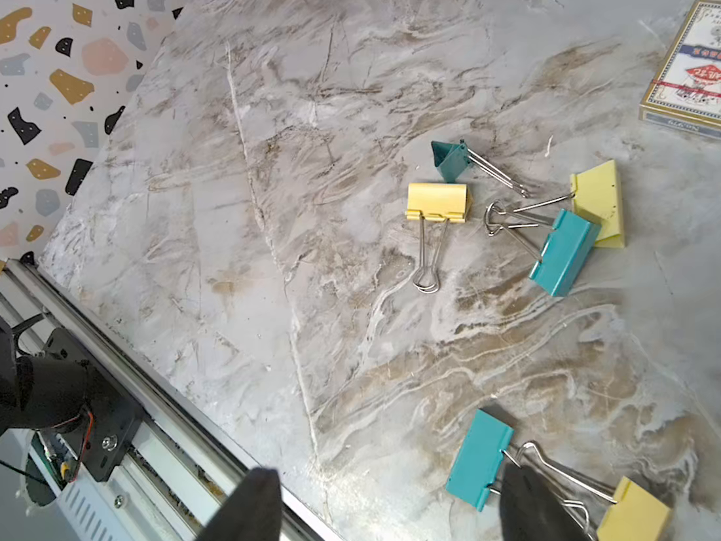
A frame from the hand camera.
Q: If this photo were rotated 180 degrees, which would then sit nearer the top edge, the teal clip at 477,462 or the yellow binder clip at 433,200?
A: the teal clip
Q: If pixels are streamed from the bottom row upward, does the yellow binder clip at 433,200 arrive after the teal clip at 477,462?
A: yes
